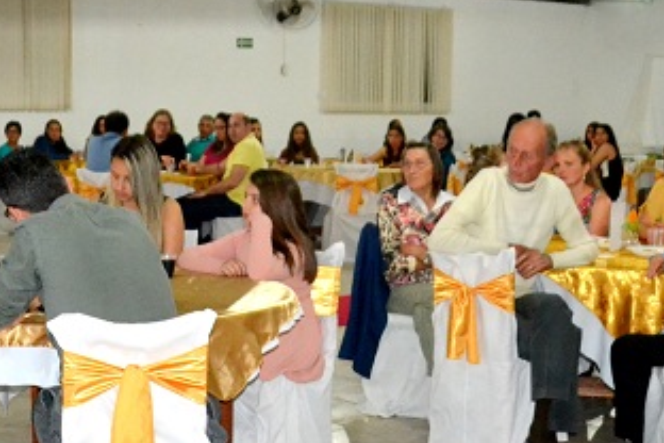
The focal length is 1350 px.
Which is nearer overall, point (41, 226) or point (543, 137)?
point (41, 226)

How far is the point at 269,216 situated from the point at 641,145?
14.5 metres

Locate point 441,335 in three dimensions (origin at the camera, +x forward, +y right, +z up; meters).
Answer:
(5.16, 0.42, -0.44)

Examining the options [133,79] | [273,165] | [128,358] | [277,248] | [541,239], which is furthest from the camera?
[133,79]

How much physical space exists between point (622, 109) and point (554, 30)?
1.53 metres

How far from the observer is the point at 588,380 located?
5.41 metres

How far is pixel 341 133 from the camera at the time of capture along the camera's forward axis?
1780cm

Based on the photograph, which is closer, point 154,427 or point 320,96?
point 154,427

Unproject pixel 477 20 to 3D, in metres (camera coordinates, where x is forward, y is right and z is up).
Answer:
(19.14, 2.03, 2.81)

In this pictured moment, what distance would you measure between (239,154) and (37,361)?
6242mm

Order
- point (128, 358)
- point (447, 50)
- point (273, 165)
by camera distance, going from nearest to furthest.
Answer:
point (128, 358) < point (273, 165) < point (447, 50)

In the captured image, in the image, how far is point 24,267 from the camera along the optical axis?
342 centimetres

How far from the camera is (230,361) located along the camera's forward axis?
3.82 metres

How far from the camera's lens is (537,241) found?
542 cm

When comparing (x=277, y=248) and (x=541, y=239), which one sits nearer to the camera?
(x=277, y=248)

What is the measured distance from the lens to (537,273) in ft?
16.8

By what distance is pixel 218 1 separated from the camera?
16.5m

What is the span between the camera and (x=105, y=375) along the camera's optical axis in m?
3.24

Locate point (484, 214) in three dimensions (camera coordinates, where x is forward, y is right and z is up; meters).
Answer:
(5.42, 0.61, 0.03)

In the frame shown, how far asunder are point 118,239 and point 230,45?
13353 millimetres

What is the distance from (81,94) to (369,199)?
5.19 meters

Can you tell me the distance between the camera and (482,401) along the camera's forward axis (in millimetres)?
5033

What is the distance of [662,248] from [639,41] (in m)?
14.5
